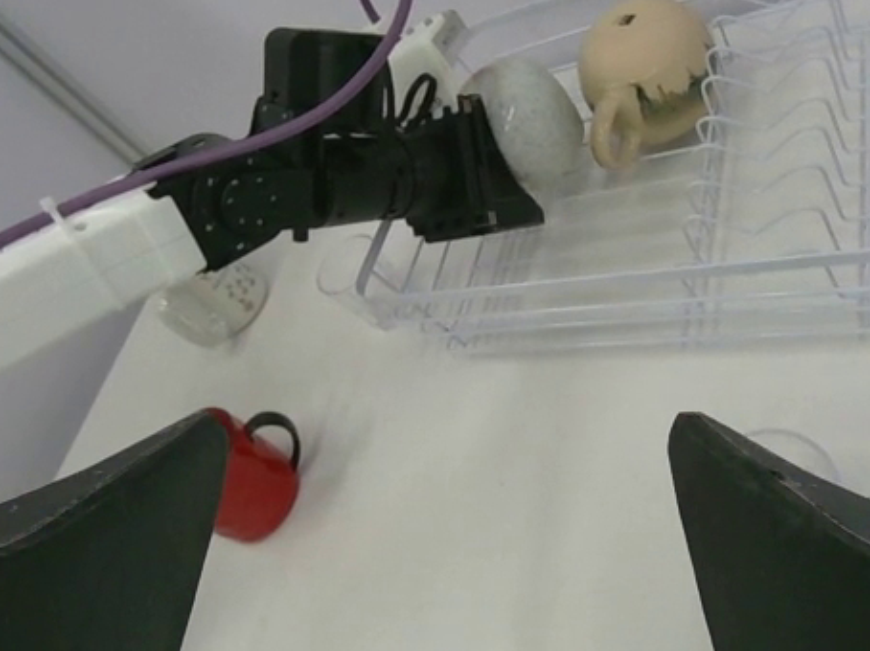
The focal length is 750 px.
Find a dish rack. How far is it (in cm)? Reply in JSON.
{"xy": [849, 194], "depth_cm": 51.0}
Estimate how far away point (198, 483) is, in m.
0.133
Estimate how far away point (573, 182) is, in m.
0.660
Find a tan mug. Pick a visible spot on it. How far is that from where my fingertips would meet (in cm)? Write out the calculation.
Where the fingertips would meet: at (444, 426), depth ≈ 14.9 cm
Tan mug: at (644, 50), depth ≈ 53.8 cm
Forward = object depth - fingertip depth = 53.8 - 14.9 = 38.9 cm
Right of the fingertips ≈ 13.4 cm
Down from the fingertips ≈ -21.7 cm
Total distance = sqrt(forward^2 + right^2 + down^2) = sqrt(38.9^2 + 13.4^2 + (-21.7)^2) = 46.5 cm
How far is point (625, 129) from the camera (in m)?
0.566
